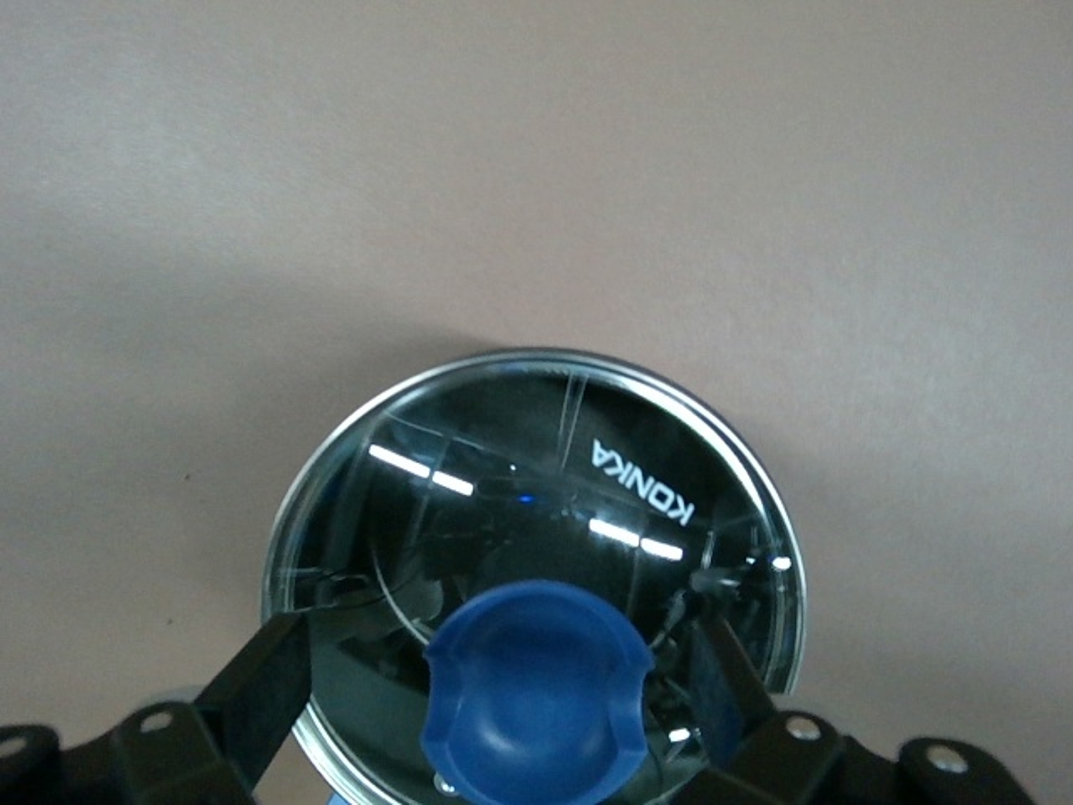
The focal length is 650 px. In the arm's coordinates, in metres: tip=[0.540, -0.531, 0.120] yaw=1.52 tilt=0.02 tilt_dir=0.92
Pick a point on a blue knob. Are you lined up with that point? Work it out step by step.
Blue knob: pixel (537, 696)
Spot straight below the gripper: (500, 655)
Error right in the image ≈ 0.009 m
Error up in the image ≈ -0.009 m
Image right, in the arm's axes = (cos(yaw), sin(yaw)) = (cos(1.52), sin(1.52)) = (0.051, 0.999)
Image up, in the arm's axes = (-sin(yaw), cos(yaw)) = (-0.999, 0.051)
Move = error right × image right + error up × image up = 0.009 × (0.051, 0.999) + (-0.009) × (-0.999, 0.051) = (0.009, 0.009) m
Target = tip + move = (0.540, -0.531) + (0.009, 0.009) = (0.549, -0.522) m
Distance to move = √(0.009² + 0.009²) = 0.013 m
Lined up (within 0.02 m)? 0.013 < 0.02, so yes
